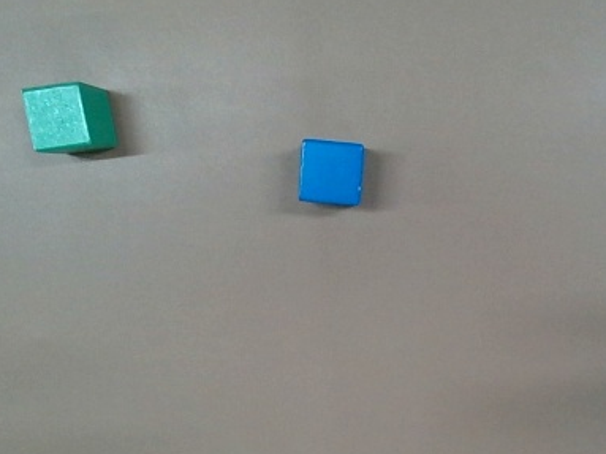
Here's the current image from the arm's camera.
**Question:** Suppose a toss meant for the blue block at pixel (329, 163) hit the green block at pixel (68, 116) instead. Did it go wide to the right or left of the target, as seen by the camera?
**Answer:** left

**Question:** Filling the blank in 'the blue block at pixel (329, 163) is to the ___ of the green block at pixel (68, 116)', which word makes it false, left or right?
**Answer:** left

